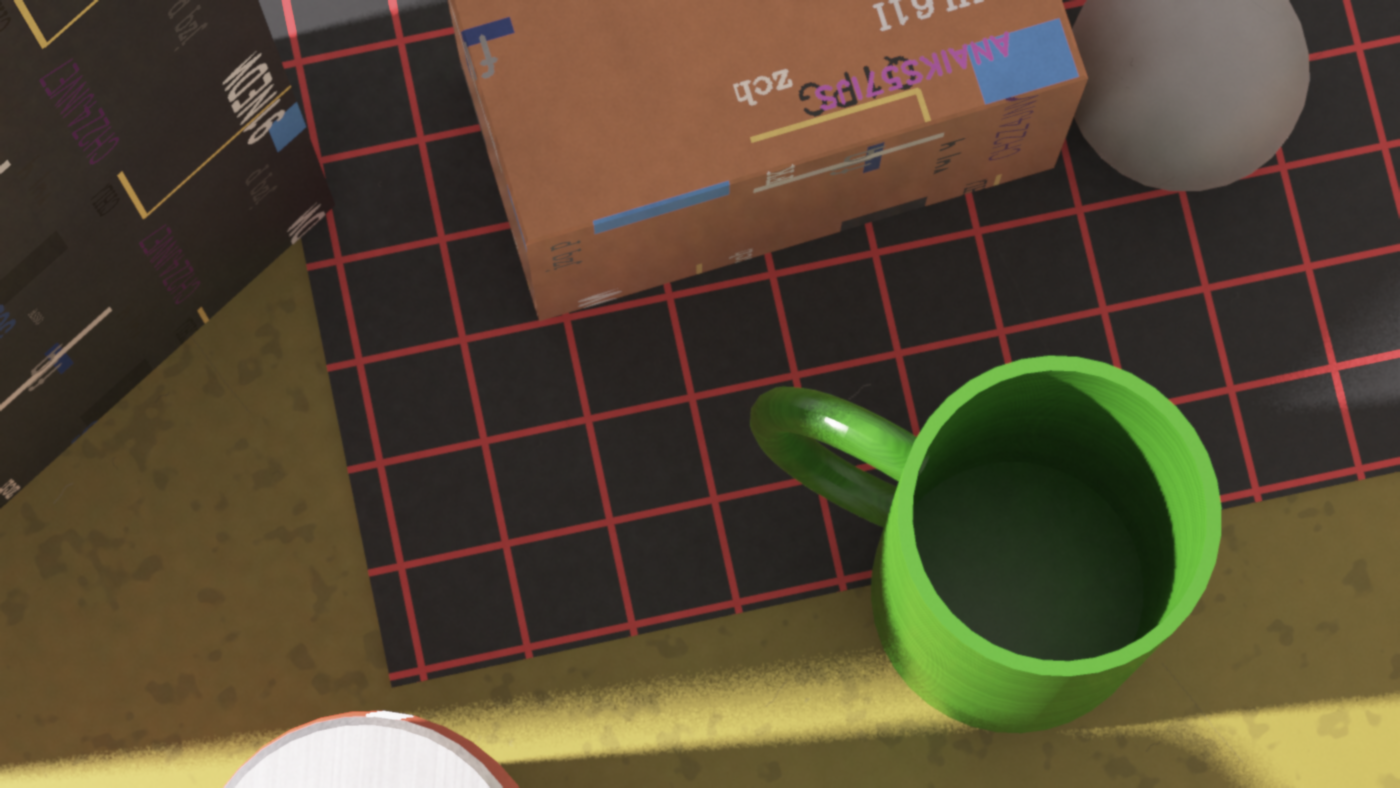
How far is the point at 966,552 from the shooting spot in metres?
0.89

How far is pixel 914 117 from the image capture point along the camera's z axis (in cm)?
82.8

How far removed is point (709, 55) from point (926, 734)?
0.17 metres

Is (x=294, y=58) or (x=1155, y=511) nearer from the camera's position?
(x=1155, y=511)

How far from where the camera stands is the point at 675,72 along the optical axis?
32.66 inches

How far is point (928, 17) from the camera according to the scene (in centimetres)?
83.2

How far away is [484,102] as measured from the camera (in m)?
0.83

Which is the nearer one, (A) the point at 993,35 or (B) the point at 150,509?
(A) the point at 993,35

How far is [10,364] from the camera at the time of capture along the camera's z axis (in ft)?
2.64

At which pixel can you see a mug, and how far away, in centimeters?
(1017, 531), 88.7 centimeters

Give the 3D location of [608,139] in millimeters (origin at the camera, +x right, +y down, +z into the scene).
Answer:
(-20, -56, 827)

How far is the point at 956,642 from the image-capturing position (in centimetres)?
77.8

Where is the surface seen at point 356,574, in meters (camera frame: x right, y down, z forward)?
(-0.081, 0.042, 0.890)

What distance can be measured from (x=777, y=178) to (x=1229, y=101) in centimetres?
10.8

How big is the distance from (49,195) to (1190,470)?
0.790 feet

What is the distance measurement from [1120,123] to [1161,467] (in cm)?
9.3

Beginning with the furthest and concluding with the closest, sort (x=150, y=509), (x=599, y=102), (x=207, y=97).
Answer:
(x=150, y=509)
(x=599, y=102)
(x=207, y=97)

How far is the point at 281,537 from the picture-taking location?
891 millimetres
